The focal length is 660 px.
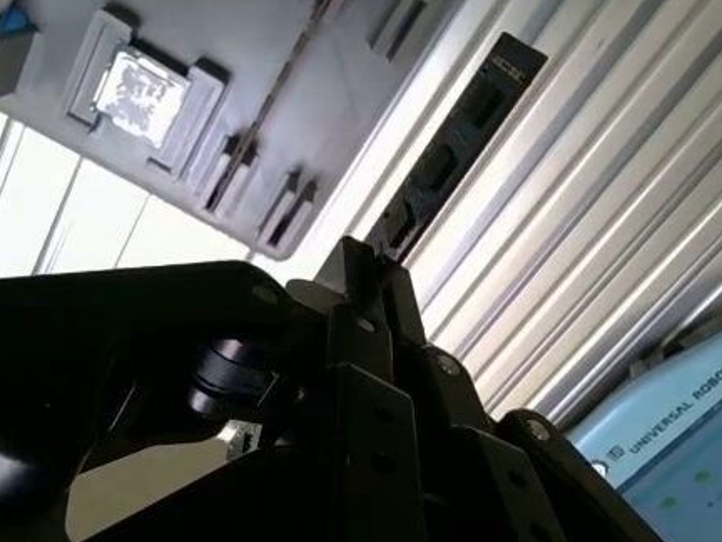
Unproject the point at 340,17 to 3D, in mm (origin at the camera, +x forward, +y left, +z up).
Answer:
(311, 10, 117)

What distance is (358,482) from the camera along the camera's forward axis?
7.5 cm

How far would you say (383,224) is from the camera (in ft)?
0.530

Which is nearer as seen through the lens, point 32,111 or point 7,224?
point 32,111

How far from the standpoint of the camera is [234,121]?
329 millimetres

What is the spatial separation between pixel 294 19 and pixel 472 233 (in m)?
0.143

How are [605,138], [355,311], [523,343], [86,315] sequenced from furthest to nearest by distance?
[523,343] > [605,138] > [355,311] > [86,315]

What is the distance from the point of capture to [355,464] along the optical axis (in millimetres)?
77

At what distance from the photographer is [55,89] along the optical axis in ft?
1.052

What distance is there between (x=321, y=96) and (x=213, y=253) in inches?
4.24

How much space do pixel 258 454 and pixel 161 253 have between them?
302 mm

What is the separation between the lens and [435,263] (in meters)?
0.372

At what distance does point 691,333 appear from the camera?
0.385 m

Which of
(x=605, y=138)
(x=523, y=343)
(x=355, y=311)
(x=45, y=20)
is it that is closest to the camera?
(x=355, y=311)

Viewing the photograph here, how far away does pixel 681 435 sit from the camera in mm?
384

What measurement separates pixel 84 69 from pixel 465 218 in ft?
0.669

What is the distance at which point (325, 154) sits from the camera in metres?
0.340

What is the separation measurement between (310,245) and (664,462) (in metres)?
0.247

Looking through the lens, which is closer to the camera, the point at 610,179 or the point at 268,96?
the point at 268,96

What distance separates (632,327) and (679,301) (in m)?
0.029

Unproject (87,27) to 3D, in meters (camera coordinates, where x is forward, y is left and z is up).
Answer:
(0.306, 0.126, 0.112)

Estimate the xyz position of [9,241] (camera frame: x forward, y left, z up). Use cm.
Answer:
(36.5, 19.7, 1.6)
